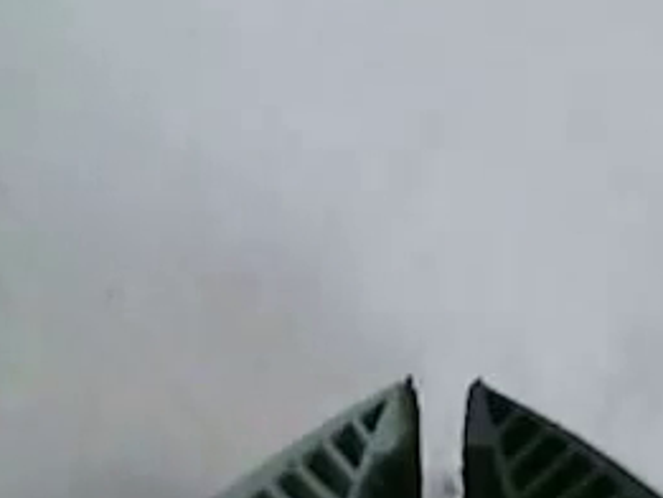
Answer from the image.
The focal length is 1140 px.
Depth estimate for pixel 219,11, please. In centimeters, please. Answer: 19 cm
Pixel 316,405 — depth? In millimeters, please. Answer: 168 mm
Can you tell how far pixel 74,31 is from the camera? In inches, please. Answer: 7 in
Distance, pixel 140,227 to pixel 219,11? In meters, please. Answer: 0.04 m
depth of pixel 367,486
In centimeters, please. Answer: 11 cm
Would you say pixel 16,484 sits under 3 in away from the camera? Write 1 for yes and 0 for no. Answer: 0
